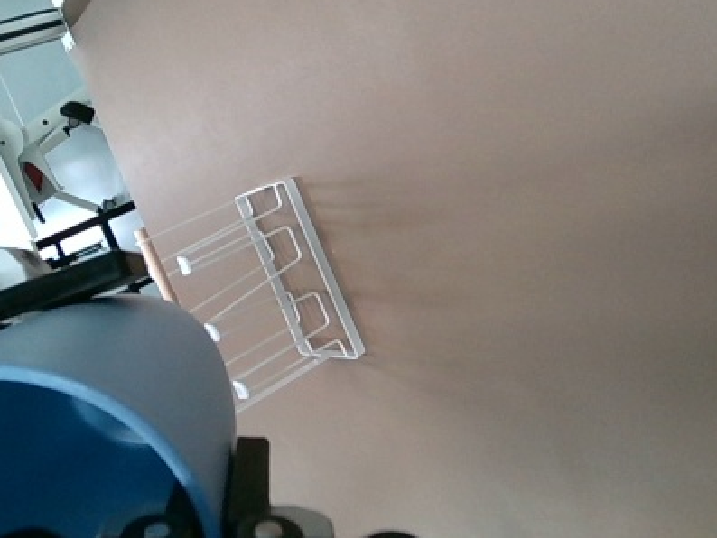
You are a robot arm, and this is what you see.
**Could you tell me how far apart the surface at (546, 38) and the surface at (206, 412) really are?**
about 0.420 m

**Could you tell me how far apart the surface at (674, 437) and the surface at (477, 129) really are?**
about 0.279 m

**Estimate depth: the surface at (584, 497).**
about 0.672 m

